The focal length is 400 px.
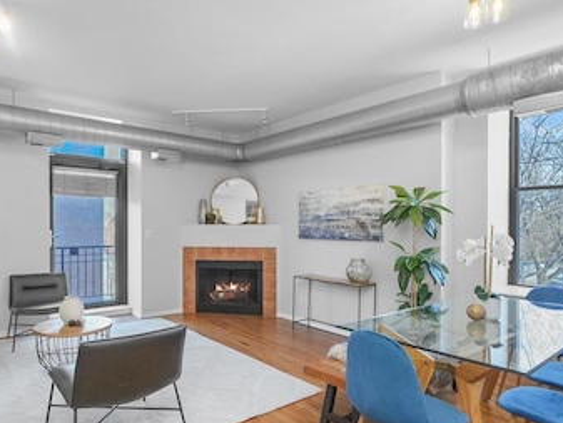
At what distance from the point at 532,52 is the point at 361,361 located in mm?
3224

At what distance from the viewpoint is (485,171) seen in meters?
4.01

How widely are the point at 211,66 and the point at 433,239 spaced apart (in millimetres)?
2754

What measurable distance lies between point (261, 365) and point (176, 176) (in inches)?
128

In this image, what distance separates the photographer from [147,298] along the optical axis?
557 cm

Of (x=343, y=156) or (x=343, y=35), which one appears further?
(x=343, y=156)

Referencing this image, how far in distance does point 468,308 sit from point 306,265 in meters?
2.93

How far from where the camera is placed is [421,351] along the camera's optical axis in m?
2.04

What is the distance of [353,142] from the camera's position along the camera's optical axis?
16.1ft

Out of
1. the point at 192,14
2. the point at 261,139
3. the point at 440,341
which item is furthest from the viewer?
the point at 261,139

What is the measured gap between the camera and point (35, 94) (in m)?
4.39

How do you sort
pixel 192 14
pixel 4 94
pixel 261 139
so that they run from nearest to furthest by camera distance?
pixel 192 14
pixel 4 94
pixel 261 139

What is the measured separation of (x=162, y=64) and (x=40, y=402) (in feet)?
9.74

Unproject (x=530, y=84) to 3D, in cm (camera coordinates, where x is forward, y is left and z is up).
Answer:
(314, -182, 93)

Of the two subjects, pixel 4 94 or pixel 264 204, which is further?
pixel 264 204

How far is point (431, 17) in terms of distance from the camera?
2.92 meters

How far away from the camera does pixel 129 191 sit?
5.80 metres

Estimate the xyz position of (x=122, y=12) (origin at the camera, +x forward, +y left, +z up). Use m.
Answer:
(2.71, 1.11, 1.37)

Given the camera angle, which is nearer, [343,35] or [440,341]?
[440,341]

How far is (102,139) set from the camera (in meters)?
4.54

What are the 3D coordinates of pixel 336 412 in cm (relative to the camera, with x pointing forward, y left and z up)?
(282, -37, -142)

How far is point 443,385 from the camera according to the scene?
3426 mm

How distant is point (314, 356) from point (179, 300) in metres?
2.65
